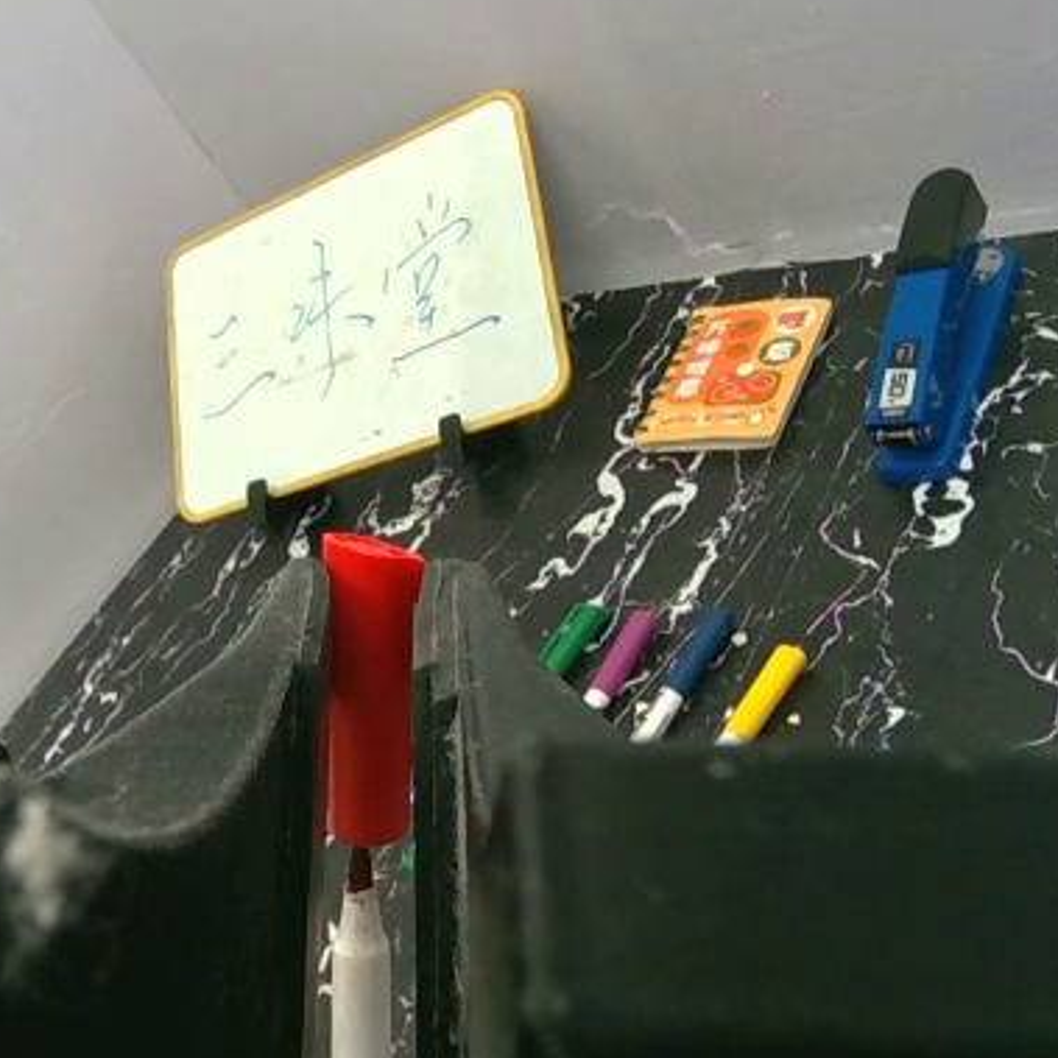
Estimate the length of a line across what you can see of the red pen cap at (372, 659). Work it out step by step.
Real size ~ 4.3 cm
Endpoints: (372, 540), (372, 844)
Size in pixels = 844 - 540 = 304 px
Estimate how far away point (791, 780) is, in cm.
3.4
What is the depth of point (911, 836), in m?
0.033
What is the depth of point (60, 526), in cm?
79.9
